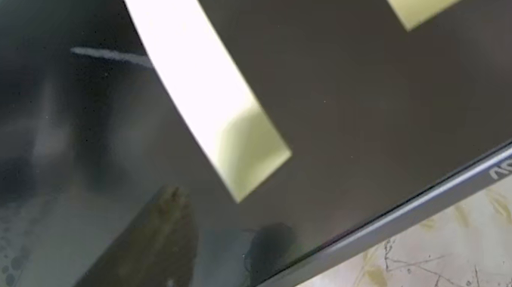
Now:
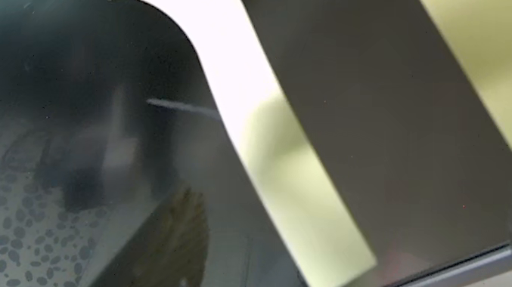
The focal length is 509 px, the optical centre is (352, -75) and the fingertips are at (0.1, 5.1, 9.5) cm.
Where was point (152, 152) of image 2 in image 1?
[88, 141]
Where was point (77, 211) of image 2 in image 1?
[6, 212]
